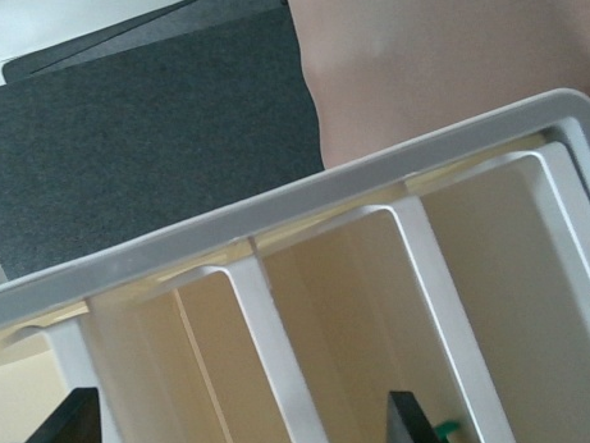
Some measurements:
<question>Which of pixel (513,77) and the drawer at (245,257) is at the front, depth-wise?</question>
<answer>the drawer at (245,257)</answer>
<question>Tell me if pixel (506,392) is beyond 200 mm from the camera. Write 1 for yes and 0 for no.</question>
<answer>1</answer>
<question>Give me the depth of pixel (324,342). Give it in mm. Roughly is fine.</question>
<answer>238 mm</answer>
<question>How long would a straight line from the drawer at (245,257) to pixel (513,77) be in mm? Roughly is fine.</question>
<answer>167 mm</answer>
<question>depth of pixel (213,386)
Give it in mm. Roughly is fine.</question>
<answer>238 mm</answer>
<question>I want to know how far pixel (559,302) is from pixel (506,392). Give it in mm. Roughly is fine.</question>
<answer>99 mm</answer>
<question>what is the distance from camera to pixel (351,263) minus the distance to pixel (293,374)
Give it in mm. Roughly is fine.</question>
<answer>53 mm</answer>
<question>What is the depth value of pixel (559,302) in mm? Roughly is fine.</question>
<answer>235 mm</answer>
